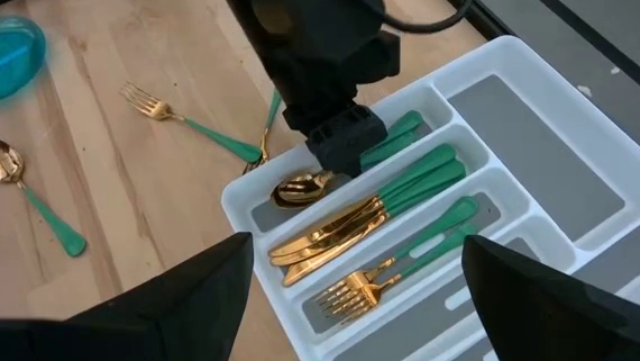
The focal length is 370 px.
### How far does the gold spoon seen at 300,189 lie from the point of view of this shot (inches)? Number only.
15

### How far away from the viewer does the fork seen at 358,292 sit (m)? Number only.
0.35

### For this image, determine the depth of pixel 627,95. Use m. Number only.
1.41

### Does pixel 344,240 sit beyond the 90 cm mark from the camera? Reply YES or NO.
NO.

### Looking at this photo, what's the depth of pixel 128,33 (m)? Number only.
0.53

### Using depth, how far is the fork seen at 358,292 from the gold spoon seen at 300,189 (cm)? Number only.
12

